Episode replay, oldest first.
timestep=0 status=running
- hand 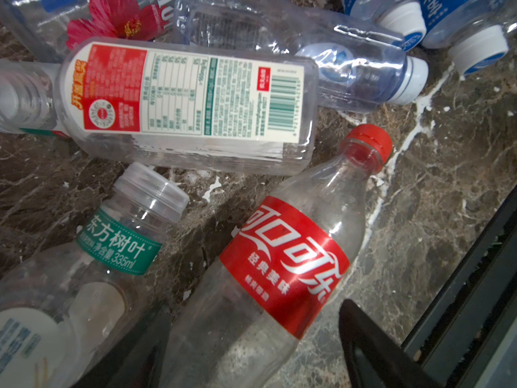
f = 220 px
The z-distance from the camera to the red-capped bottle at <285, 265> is 10.6 centimeters.
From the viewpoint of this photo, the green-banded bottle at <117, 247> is 10.8 centimeters away.
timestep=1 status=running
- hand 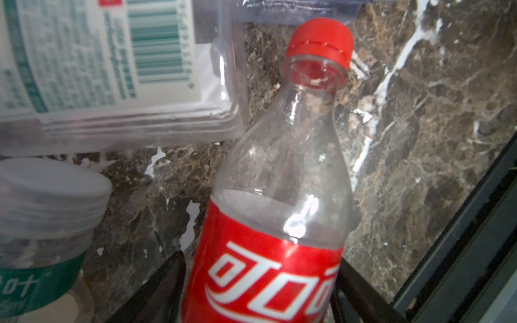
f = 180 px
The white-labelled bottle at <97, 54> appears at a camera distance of 4.4 centimeters.
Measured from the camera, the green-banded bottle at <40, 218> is 6.8 centimeters away.
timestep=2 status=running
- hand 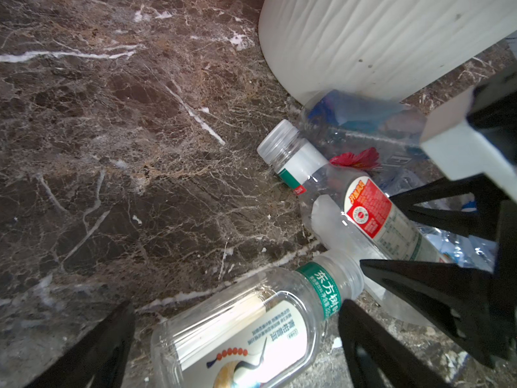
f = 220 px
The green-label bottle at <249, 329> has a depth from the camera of 13.2 centimeters.
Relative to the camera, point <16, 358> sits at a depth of 12.8 centimeters.
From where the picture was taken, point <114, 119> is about 18.8 centimeters away.
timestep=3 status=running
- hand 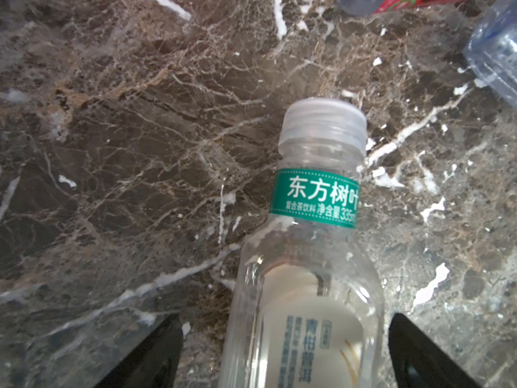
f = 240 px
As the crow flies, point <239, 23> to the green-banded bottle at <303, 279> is 14.1 centimeters.
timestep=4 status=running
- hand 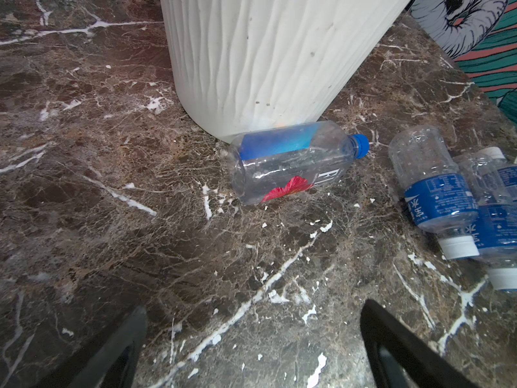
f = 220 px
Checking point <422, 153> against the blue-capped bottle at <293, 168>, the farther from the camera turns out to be point <422, 153>.
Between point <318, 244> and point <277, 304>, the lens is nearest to point <277, 304>.
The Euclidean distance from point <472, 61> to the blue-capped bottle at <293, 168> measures 69.6 centimeters.
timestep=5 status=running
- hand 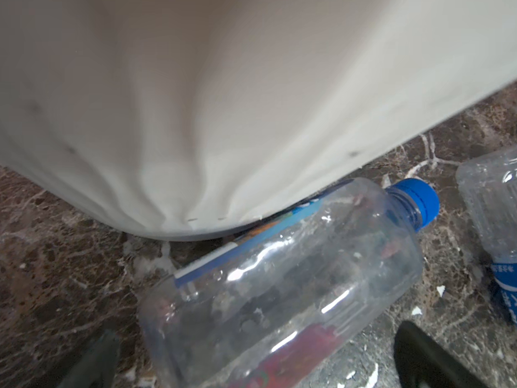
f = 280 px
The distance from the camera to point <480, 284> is 22.8 centimeters.
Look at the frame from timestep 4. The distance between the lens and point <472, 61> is 57.2 centimeters.
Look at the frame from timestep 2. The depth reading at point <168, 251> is 17.9 centimeters.
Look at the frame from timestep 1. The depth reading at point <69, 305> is 11.0 centimeters.
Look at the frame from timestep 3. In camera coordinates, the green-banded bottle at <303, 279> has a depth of 8.2 centimeters.
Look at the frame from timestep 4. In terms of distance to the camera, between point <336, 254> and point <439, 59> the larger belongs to point <439, 59>.
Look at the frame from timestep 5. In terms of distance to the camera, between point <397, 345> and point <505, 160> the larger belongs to point <505, 160>.
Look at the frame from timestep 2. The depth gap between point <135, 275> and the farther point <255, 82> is 9.8 centimeters.
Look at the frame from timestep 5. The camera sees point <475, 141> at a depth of 27.6 centimeters.
